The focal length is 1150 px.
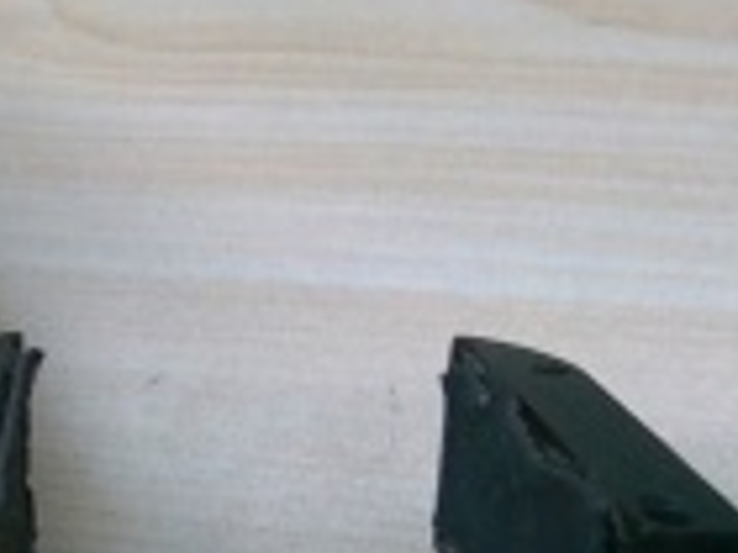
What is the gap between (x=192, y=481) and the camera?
15.8 centimetres

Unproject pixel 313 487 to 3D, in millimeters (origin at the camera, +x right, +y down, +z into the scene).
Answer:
(-8, 29, 156)

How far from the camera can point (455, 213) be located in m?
0.180

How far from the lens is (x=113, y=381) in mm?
169

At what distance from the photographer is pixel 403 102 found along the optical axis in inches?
7.63

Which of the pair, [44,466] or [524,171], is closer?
[44,466]

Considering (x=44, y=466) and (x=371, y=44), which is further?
(x=371, y=44)

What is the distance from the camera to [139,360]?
171 millimetres

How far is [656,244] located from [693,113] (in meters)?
0.025

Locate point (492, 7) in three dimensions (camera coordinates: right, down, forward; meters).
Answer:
(0.019, -0.045, 0.203)

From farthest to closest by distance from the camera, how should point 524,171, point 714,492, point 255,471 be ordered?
point 524,171 → point 255,471 → point 714,492

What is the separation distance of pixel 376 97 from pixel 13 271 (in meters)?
0.067

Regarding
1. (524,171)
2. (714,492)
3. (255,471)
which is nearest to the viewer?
(714,492)

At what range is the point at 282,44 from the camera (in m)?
0.205

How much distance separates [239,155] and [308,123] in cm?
1.2

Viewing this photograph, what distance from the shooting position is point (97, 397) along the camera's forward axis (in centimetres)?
16.8

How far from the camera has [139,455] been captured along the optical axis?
0.162m

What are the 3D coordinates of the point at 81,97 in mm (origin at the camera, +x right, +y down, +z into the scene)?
(-52, -33, 204)

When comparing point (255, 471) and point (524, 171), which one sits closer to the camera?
point (255, 471)

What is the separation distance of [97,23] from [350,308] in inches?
3.29

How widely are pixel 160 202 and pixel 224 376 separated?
0.119 feet

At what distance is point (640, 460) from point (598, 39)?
126mm

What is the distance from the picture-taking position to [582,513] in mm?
78
